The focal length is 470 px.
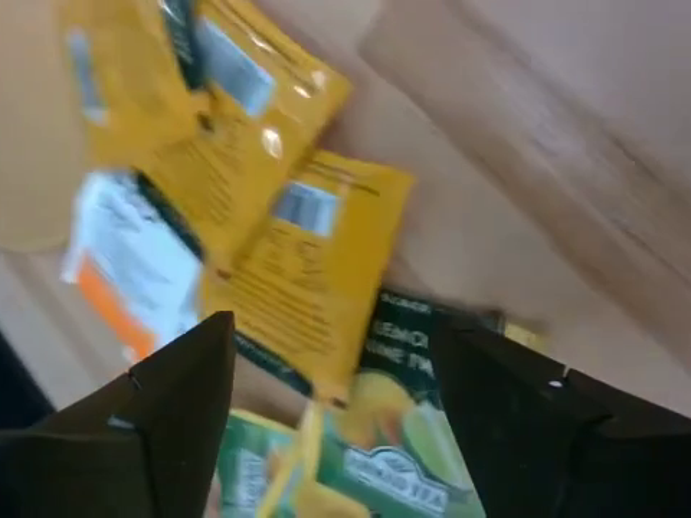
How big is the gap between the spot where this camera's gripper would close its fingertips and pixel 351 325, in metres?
0.030

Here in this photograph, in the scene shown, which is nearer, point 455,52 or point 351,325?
point 455,52

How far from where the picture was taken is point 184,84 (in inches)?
5.56

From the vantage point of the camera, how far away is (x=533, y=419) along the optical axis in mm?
75

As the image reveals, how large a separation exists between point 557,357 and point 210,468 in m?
0.085

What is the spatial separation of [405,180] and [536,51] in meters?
0.039

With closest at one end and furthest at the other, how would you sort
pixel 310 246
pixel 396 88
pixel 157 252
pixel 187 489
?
1. pixel 187 489
2. pixel 396 88
3. pixel 310 246
4. pixel 157 252

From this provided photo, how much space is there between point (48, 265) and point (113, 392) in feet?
0.696

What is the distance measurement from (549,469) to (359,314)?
0.073 metres

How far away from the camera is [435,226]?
124 mm

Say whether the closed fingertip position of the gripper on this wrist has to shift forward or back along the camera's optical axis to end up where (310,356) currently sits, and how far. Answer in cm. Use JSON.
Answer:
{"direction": "forward", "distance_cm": 4.0}

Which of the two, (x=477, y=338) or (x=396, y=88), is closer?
(x=477, y=338)

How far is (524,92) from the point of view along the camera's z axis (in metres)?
0.104

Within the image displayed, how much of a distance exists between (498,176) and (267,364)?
0.095 meters

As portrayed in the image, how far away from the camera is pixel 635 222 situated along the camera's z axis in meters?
0.103

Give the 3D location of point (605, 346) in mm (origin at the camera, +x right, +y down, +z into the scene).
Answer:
(59, 20, 113)

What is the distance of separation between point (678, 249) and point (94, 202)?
19.4 centimetres

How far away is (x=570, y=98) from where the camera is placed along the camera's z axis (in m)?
0.101

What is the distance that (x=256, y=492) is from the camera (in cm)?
18.4

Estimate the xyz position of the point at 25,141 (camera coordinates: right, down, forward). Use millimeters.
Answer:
(-151, -55, 207)

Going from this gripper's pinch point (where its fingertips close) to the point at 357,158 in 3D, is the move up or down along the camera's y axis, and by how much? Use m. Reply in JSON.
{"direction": "up", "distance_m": 0.045}

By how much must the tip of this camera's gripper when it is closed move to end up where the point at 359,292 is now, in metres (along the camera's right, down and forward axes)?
(0.004, -0.009, 0.026)

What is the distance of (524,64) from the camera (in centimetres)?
10.2

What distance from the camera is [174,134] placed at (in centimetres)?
14.9

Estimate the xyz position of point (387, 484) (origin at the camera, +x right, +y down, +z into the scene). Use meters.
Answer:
(0.013, 0.073, 0.154)

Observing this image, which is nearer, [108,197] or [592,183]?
[592,183]

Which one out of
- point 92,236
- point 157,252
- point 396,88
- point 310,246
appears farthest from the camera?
point 92,236
